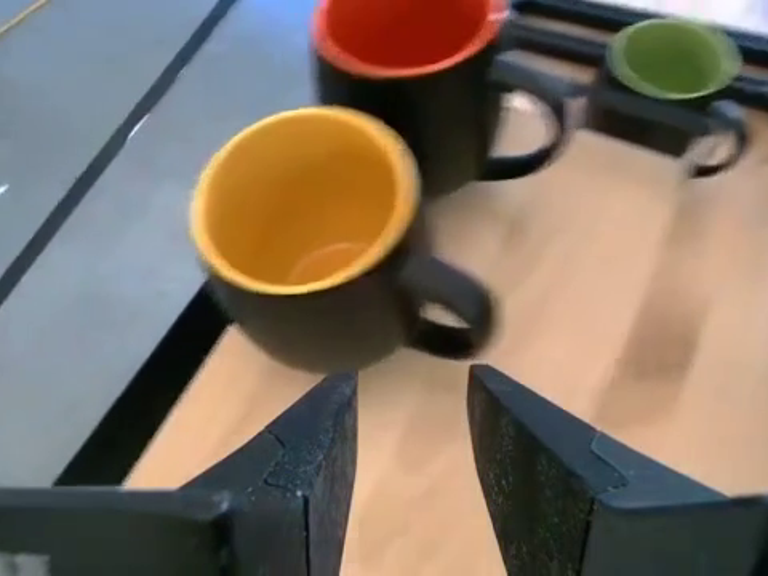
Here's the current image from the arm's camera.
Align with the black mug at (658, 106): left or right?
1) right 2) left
1
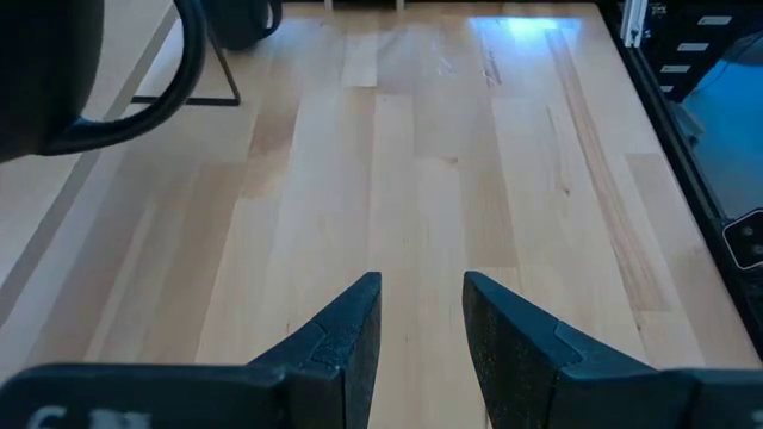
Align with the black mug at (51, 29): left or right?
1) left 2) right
1
